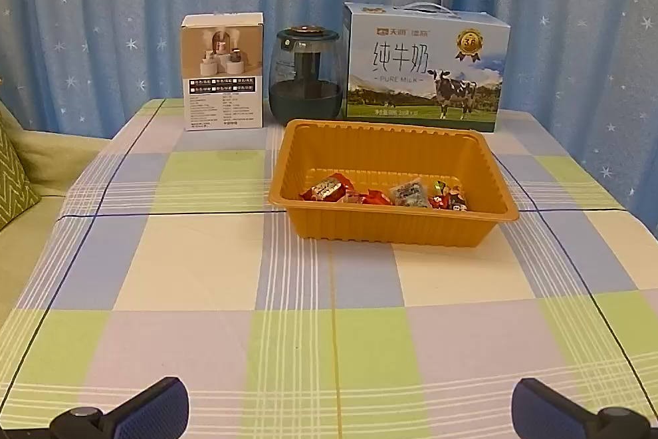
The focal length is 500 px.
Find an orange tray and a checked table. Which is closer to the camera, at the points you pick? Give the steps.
Orange tray: pixel (397, 231), depth ≈ 55.1 cm
Checked table: pixel (242, 346), depth ≈ 43.5 cm
Depths: 43.5 < 55.1
Answer: checked table
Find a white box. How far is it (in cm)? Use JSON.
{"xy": [223, 69], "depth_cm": 74.5}
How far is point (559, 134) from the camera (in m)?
1.02
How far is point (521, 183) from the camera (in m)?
0.71
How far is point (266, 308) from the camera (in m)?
0.48
